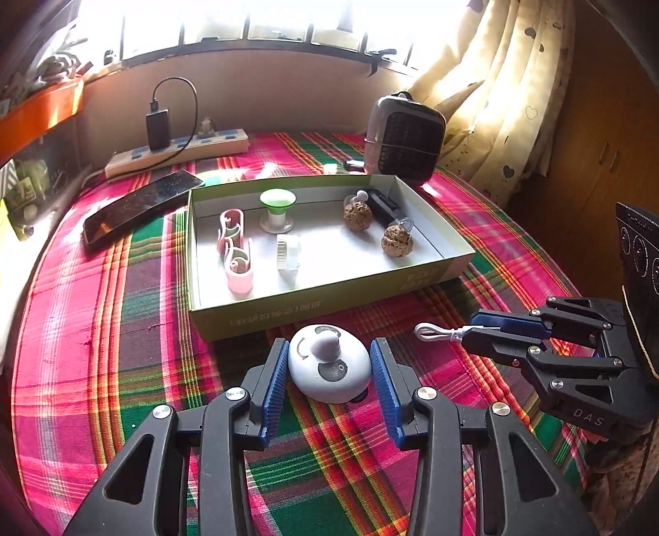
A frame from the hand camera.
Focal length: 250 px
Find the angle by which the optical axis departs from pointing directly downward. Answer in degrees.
46°
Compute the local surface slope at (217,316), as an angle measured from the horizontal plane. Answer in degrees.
88°
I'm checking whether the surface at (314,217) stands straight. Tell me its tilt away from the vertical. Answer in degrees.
88°
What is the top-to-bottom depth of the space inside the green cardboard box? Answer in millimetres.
35mm
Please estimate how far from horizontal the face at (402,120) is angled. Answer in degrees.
84°
